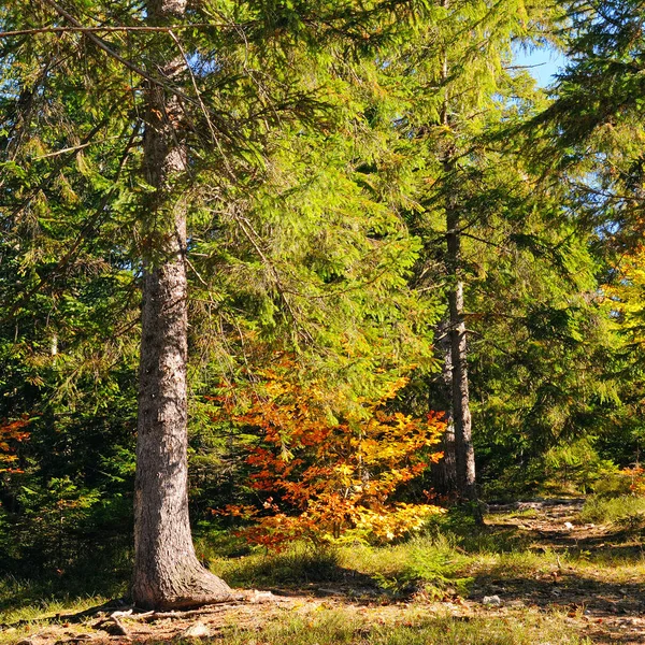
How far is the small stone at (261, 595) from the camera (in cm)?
722.3
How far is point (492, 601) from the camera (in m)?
7.05
